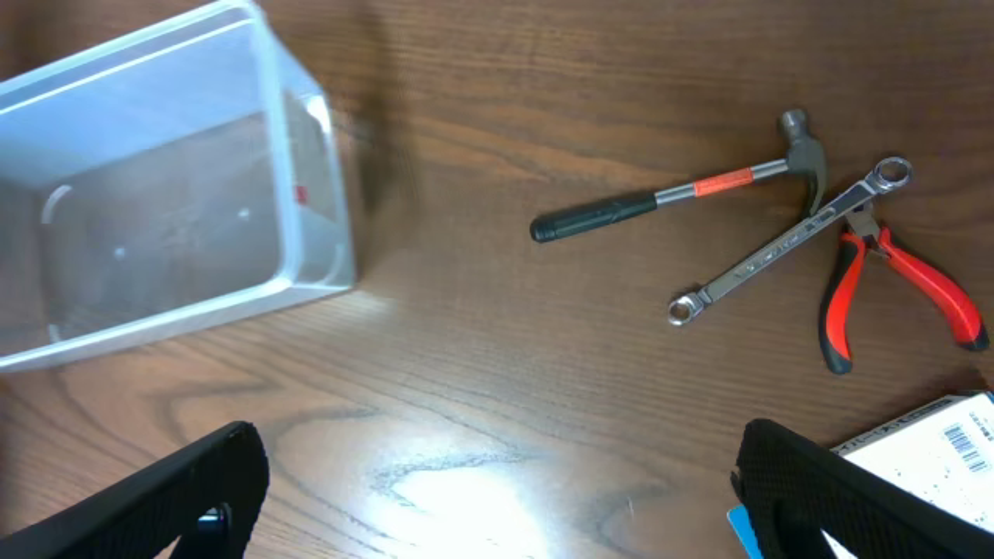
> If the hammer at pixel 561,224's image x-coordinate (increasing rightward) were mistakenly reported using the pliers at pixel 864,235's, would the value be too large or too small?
Too large.
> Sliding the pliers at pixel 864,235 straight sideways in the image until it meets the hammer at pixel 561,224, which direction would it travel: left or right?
Left.
